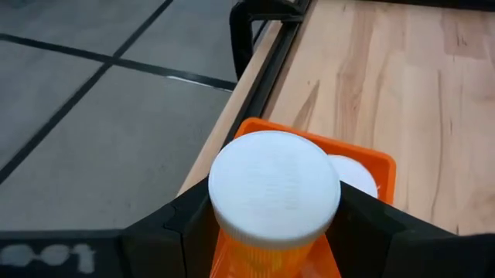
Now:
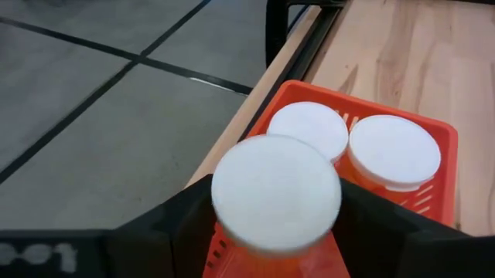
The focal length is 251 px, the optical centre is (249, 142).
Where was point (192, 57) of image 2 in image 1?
[168, 54]
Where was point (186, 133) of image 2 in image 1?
[169, 135]
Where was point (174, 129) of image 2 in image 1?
[156, 131]
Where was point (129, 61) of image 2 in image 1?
[102, 63]
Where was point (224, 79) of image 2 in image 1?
[202, 75]
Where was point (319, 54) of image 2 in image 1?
[282, 71]
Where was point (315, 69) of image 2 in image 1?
[279, 88]
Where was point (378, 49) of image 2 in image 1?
[338, 62]
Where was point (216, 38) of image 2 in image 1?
[190, 33]
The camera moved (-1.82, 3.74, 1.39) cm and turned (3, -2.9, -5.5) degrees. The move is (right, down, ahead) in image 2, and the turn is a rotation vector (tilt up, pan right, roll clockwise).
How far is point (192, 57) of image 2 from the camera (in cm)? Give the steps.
Match in image 1: (168, 54)
Lens distortion: small
Without the rotation = (168, 54) rotated by (-3, 2.9, 5.5) degrees = (191, 63)
Parallax in y = 63 − 57 = 6 px, too small to triangulate
Estimated depth ≈ 169.4 cm
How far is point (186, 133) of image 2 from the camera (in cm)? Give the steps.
Match in image 1: (169, 135)
Lens distortion: small
Without the rotation = (169, 135) rotated by (-3, 2.9, 5.5) degrees = (183, 141)
Parallax in y = 141 − 133 = 8 px, too small to triangulate
Estimated depth ≈ 129.9 cm
